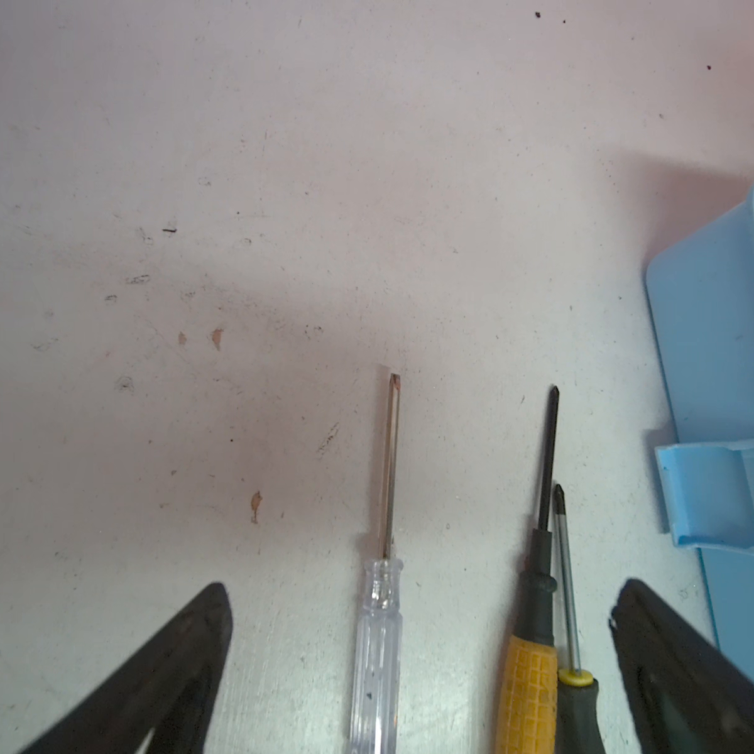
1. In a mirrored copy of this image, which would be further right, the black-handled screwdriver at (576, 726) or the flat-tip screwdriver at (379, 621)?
the flat-tip screwdriver
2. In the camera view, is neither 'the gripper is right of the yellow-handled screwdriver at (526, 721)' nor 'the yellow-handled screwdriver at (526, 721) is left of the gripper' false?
no
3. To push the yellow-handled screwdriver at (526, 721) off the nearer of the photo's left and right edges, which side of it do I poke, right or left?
left
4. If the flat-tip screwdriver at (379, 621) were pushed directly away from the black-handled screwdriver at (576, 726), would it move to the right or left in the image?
left
